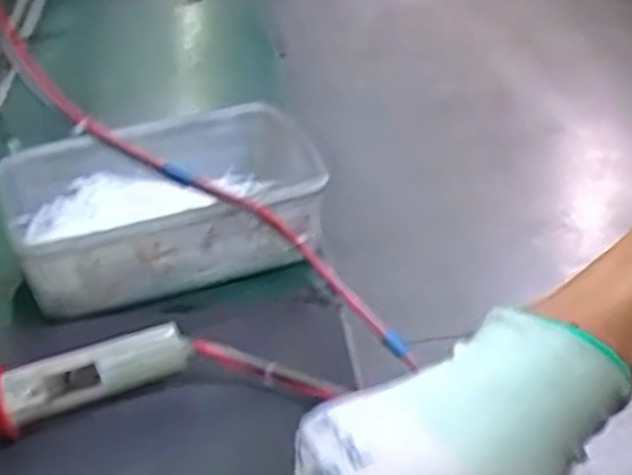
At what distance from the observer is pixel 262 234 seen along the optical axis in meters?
0.61

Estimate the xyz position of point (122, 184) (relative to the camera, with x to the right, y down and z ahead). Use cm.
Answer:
(-15.4, -4.2, 70.6)

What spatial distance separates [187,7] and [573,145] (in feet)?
5.60

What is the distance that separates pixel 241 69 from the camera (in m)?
1.54

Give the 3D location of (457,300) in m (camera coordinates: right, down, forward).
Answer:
(0.336, 0.151, 2.148)

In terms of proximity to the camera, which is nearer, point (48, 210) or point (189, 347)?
point (189, 347)

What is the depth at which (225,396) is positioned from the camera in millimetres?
525

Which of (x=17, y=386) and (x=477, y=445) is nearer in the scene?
(x=477, y=445)

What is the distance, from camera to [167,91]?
4.612 feet

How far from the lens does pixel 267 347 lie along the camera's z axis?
0.59 meters

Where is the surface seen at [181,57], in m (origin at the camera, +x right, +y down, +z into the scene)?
(-0.206, -0.275, 1.377)

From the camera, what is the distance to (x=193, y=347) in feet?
1.70

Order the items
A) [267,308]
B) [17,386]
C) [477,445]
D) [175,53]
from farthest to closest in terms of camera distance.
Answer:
[175,53] > [267,308] > [17,386] > [477,445]

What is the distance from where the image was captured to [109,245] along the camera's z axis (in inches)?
22.54

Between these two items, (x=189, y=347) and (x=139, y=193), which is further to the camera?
(x=139, y=193)

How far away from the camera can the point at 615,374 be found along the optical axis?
1.014 feet

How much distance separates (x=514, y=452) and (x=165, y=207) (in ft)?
1.56

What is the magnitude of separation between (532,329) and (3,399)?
308mm

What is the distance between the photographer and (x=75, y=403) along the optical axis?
0.50 meters

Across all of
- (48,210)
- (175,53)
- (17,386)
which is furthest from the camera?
(175,53)

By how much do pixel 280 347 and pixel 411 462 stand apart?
1.047ft

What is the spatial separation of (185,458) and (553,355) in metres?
0.25
